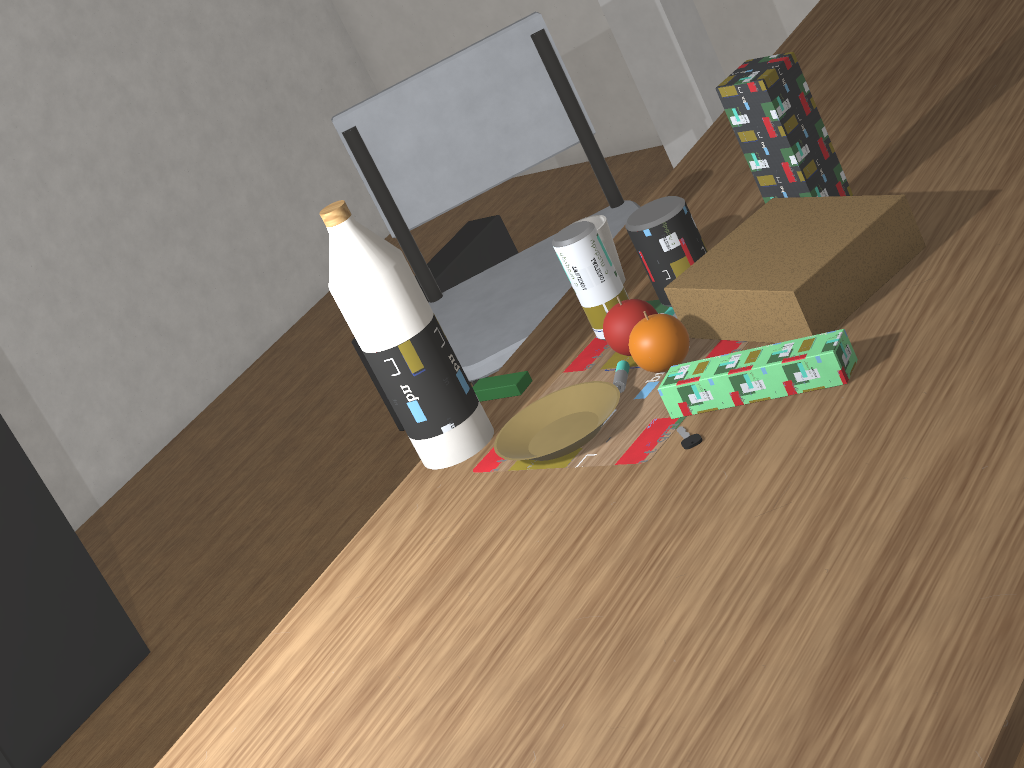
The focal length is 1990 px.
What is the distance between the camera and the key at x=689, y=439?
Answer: 1.98 metres
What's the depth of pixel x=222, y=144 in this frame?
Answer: 5.31 metres
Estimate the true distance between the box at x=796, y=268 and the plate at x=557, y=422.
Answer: 0.31 metres
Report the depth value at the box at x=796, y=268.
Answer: 2.06 metres
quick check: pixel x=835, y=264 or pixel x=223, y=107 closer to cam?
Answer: pixel x=835, y=264
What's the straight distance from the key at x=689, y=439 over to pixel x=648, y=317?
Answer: 0.21 metres
